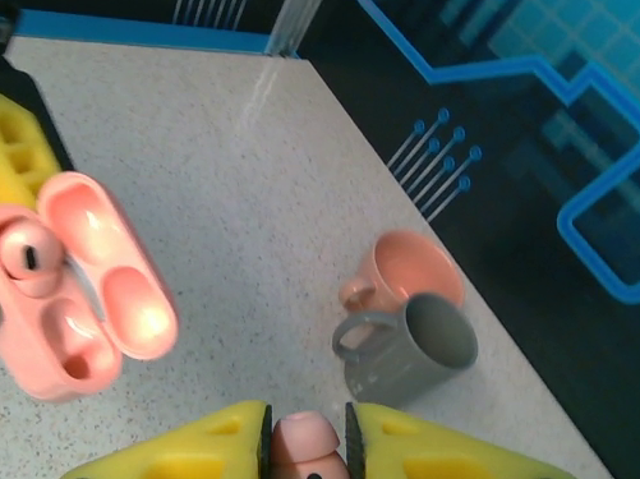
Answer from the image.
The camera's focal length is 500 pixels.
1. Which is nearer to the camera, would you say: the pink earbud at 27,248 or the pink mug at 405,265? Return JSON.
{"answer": "pink earbud"}
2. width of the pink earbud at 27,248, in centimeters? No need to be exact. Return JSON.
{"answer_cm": 2}
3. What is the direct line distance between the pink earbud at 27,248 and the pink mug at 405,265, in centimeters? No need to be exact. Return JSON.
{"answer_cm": 49}
